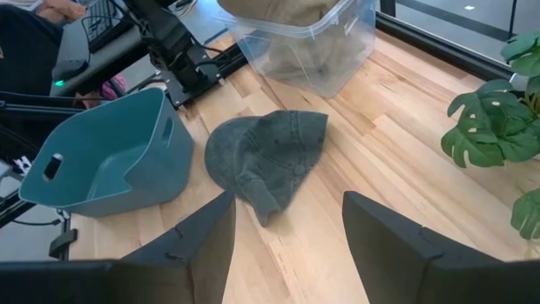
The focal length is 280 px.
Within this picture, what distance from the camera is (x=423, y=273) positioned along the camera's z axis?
0.202 feet

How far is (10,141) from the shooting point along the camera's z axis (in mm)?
539

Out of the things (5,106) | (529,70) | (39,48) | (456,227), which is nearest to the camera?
(529,70)

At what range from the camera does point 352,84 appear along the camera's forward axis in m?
0.499

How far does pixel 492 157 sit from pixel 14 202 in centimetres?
91.1

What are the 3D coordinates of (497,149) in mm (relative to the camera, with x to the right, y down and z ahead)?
(213, -2, 265)

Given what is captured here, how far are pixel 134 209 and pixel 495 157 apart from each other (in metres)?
0.530

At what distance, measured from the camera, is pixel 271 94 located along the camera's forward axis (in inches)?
22.07

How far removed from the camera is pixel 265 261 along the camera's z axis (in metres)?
0.370

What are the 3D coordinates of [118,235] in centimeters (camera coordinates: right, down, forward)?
(-27.0, 14.8, 49.1)

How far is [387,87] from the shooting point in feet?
1.529

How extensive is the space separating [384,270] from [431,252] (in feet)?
0.061

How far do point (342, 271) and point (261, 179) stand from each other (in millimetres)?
155

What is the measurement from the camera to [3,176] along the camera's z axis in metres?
1.056

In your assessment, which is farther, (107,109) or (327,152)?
(107,109)

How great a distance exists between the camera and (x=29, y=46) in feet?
3.110

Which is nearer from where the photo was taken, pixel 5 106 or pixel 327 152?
pixel 327 152

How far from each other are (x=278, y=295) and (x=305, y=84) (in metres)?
0.344

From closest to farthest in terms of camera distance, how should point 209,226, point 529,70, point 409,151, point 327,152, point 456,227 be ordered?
1. point 209,226
2. point 529,70
3. point 456,227
4. point 409,151
5. point 327,152

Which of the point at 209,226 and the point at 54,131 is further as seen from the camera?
the point at 54,131

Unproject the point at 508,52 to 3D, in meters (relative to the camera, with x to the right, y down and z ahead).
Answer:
(0.228, -0.095, 0.272)

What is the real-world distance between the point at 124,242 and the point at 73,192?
0.565 feet

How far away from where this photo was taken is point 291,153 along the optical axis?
1.455ft
